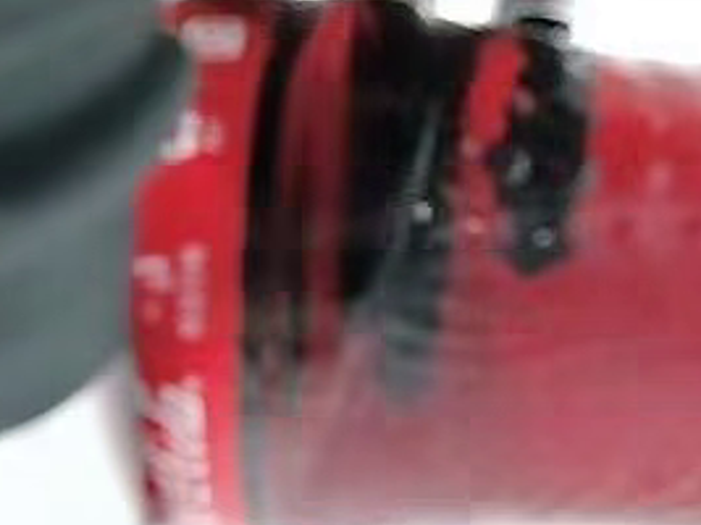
How far does the camera sit from the surface at (345, 185)? Round it. Reply in plain English.
Answer:
The surface at (345, 185) has a depth from the camera of 9 centimetres.
Checking: how far is the surface at (253, 82) from the surface at (565, 82)? Round it. Reply in plain English.
Answer:
The segment joining the surface at (253, 82) and the surface at (565, 82) has a length of 3 centimetres.
depth of the surface at (565, 82)
Round it. Reply in plain English.
Answer:
The z-distance from the camera to the surface at (565, 82) is 9 centimetres.
Looking at this photo, what's the depth of the surface at (261, 366)? Round it. Reply in plain English.
Answer:
The surface at (261, 366) sits 9 centimetres from the camera.
Guess how far the surface at (368, 17) is from the lens. Round it. Reply in plain English.
Answer:
Seen from the camera, the surface at (368, 17) lies at a depth of 10 centimetres.
